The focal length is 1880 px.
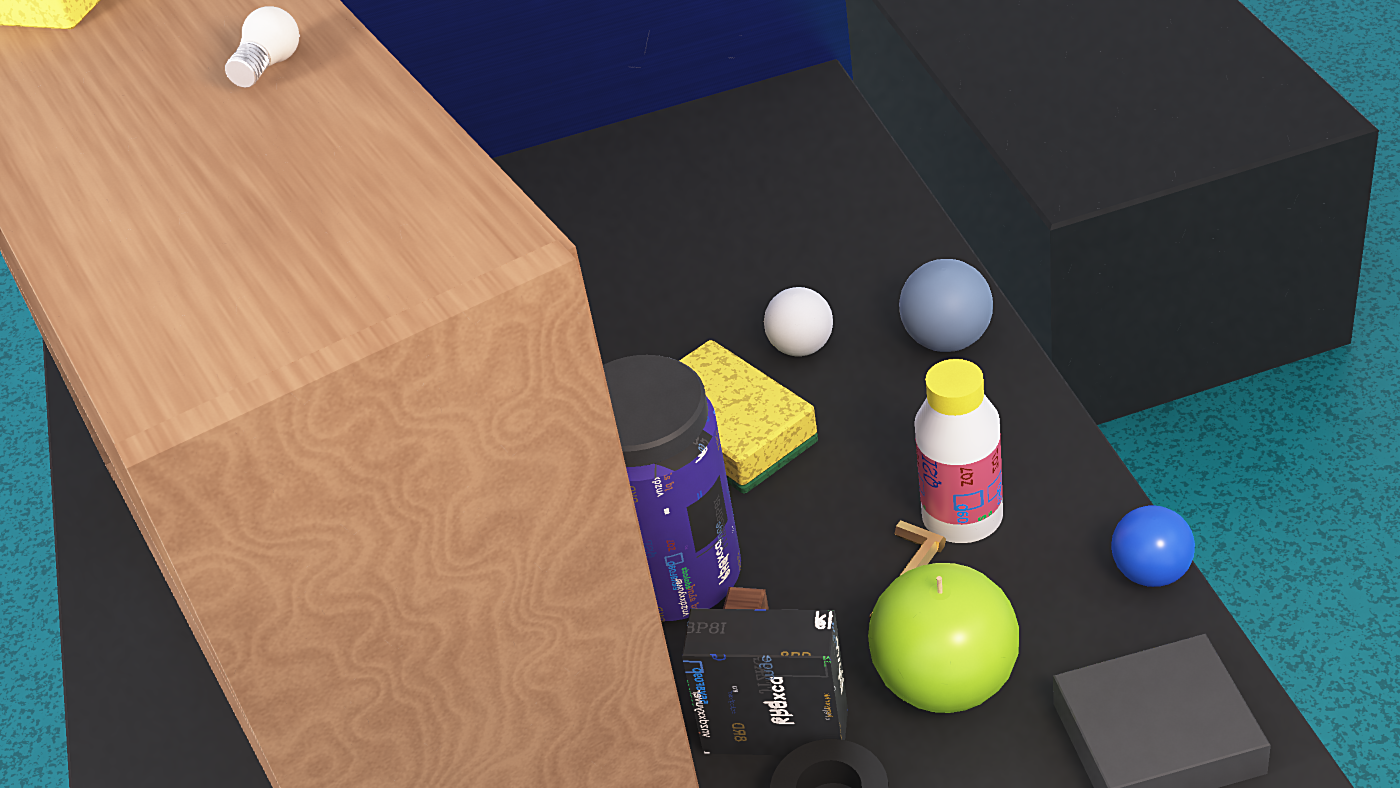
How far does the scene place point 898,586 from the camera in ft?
3.080

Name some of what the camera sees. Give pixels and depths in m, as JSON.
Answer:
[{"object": "ball", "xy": [1153, 546], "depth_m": 0.970}, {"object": "jar", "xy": [675, 481], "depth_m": 0.952}]

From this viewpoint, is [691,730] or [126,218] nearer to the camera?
[126,218]

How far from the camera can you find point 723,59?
1384mm

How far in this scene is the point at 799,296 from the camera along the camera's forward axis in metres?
1.148

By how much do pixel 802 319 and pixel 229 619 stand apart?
0.544 m

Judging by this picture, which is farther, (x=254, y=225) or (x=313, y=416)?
(x=254, y=225)

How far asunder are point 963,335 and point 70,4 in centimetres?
54.7

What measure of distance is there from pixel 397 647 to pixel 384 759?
0.058 meters

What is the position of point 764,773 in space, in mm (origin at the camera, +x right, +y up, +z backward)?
(32, -191, -944)

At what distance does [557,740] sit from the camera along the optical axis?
2.612 ft

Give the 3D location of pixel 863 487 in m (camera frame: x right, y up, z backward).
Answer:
(0.094, -0.054, -1.081)

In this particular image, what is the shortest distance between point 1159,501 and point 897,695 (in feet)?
3.759

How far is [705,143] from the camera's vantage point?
135.5 cm

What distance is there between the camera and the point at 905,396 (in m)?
1.132

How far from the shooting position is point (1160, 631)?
976mm

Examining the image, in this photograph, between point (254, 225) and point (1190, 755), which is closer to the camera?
point (254, 225)

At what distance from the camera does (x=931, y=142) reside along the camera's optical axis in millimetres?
2207
